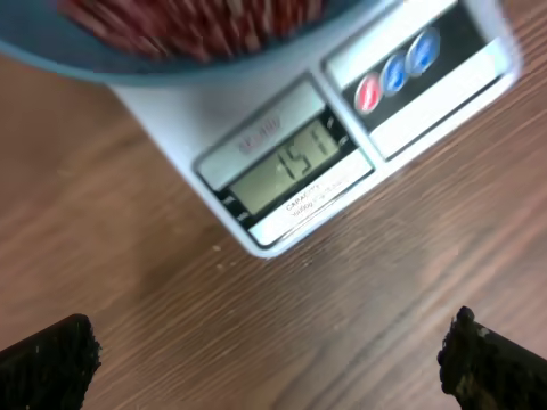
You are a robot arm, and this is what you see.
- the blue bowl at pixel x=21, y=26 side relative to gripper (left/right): left
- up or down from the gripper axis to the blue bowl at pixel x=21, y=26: up
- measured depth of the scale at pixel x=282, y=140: 170 millimetres
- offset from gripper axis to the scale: right by 3 millimetres, up by 24 millimetres
